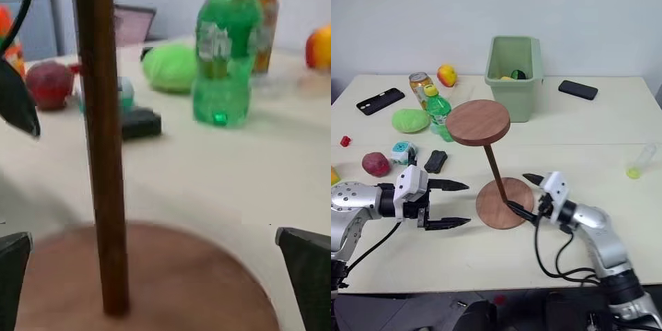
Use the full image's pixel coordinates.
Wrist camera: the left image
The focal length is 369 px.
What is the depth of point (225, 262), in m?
0.20
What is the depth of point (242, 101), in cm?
42.8
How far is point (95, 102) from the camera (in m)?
0.12
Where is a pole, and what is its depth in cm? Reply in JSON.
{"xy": [103, 145], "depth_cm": 13.1}
